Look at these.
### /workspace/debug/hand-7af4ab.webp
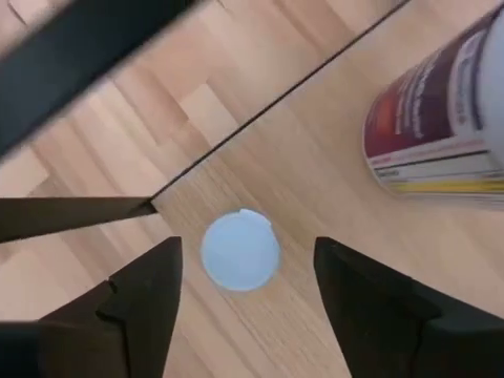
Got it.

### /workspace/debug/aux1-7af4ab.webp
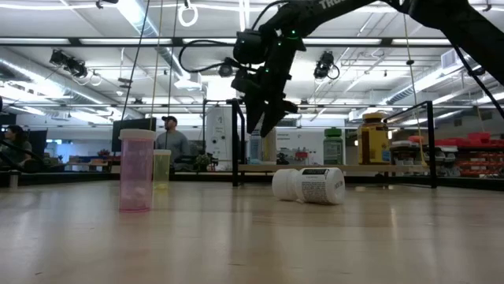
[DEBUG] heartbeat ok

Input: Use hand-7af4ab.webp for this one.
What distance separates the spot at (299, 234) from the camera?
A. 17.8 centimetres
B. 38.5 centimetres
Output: A
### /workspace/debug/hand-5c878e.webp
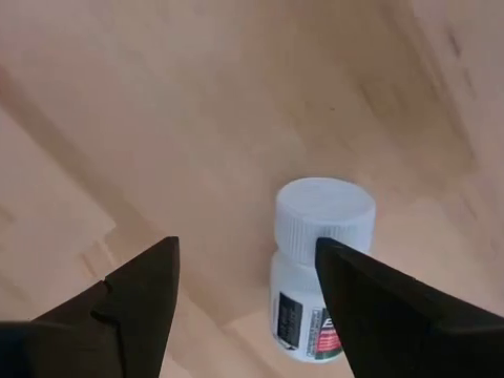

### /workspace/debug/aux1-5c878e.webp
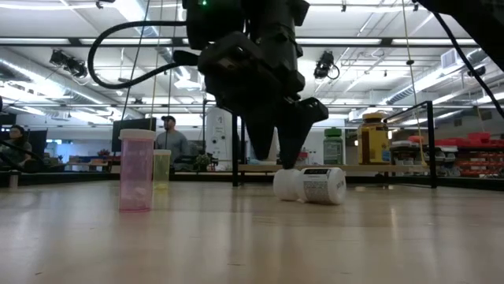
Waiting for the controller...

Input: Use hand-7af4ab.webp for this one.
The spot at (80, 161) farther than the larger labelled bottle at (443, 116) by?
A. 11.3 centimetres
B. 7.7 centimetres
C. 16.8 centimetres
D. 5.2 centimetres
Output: A
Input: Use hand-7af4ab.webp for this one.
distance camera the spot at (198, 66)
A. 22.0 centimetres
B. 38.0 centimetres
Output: A
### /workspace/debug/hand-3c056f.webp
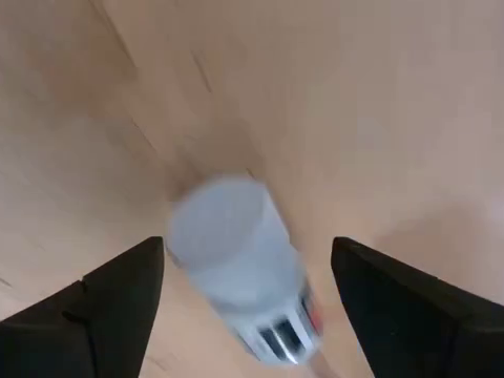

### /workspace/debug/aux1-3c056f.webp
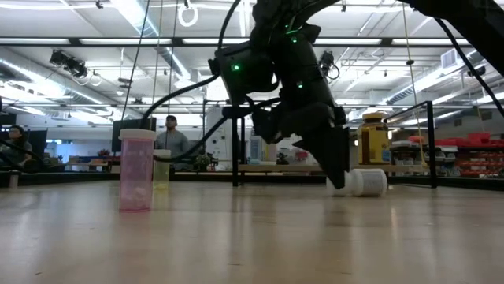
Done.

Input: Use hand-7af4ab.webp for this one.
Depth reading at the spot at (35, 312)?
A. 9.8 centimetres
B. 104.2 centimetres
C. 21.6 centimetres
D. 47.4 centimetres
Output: C
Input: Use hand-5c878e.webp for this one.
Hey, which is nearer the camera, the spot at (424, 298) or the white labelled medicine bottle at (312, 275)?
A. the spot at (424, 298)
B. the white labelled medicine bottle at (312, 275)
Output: A
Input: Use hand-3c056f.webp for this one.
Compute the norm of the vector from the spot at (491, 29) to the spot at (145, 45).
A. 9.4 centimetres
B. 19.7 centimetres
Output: A
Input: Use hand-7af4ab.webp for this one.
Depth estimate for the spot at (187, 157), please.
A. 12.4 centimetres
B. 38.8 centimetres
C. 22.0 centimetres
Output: C
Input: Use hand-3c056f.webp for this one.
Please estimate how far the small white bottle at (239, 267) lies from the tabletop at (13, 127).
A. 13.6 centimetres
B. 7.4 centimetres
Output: B
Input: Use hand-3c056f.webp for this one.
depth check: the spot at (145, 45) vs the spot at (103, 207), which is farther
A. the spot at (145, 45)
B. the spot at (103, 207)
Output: B
